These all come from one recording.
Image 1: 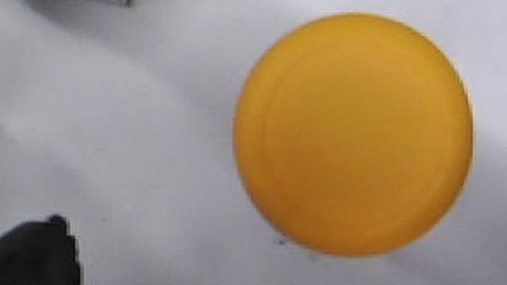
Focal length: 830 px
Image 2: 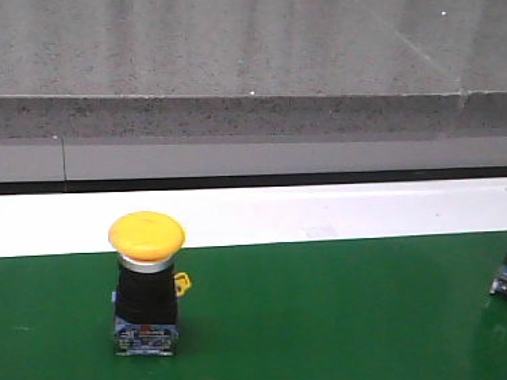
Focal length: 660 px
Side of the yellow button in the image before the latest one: right.
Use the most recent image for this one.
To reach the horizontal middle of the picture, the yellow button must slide right.
